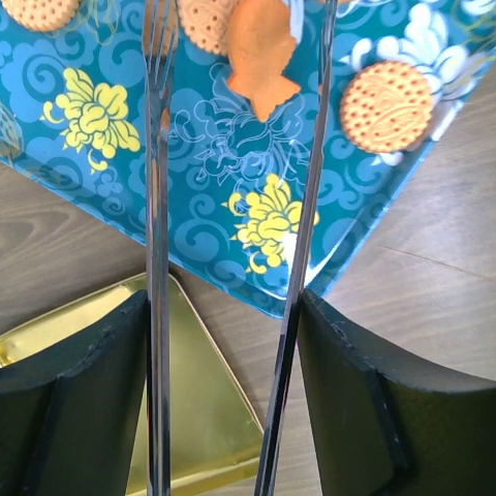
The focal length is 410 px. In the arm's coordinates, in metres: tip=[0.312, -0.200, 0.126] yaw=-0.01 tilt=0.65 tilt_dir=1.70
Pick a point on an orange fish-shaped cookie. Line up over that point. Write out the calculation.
Orange fish-shaped cookie: at (260, 41)
Spot straight below the gripper: (244, 238)
Error right in the picture ≈ 0.010 m
Error up in the picture ≈ 0.106 m
Picture right, in the arm's axes = (cos(yaw), sin(yaw)) = (cos(-0.01), sin(-0.01)) = (1.000, -0.010)
Picture up, in the arm's axes = (-sin(yaw), cos(yaw)) = (0.010, 1.000)
Move = error right × picture right + error up × picture up = 0.010 × (1.000, -0.010) + 0.106 × (0.010, 1.000) = (0.011, 0.106) m
Goal = tip + move = (0.312, -0.200) + (0.011, 0.106) = (0.323, -0.094) m
Distance to move = √(0.011² + 0.106²) = 0.107 m
Already lined up (within 0.02 m)? 0.107 ≥ 0.02, so no
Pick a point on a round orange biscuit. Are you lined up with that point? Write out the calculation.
Round orange biscuit: at (206, 18)
Spot straight below the gripper: (244, 238)
Error right in the picture ≈ -0.018 m
Error up in the picture ≈ 0.120 m
Picture right, in the arm's axes = (cos(yaw), sin(yaw)) = (cos(-0.01), sin(-0.01)) = (1.000, -0.010)
Picture up, in the arm's axes = (-sin(yaw), cos(yaw)) = (0.010, 1.000)
Move = error right × picture right + error up × picture up = -0.018 × (1.000, -0.010) + 0.120 × (0.010, 1.000) = (-0.017, 0.120) m
Goal = tip + move = (0.312, -0.200) + (-0.017, 0.120) = (0.295, -0.080) m
Distance to move = √((-0.017)² + 0.120²) = 0.121 m
Lined up (within 0.02 m)? 0.121 ≥ 0.02, so no
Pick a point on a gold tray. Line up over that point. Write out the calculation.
Gold tray: at (215, 424)
Spot straight below the gripper: (244, 238)
Error right in the picture ≈ -0.022 m
Error up in the picture ≈ -0.143 m
Picture right, in the arm's axes = (cos(yaw), sin(yaw)) = (cos(-0.01), sin(-0.01)) = (1.000, -0.010)
Picture up, in the arm's axes = (-sin(yaw), cos(yaw)) = (0.010, 1.000)
Move = error right × picture right + error up × picture up = -0.022 × (1.000, -0.010) + (-0.143) × (0.010, 1.000) = (-0.023, -0.143) m
Goal = tip + move = (0.312, -0.200) + (-0.023, -0.143) = (0.289, -0.343) m
Distance to move = √((-0.023)² + (-0.143)²) = 0.145 m
Already lined up (within 0.02 m)? 0.145 ≥ 0.02, so no
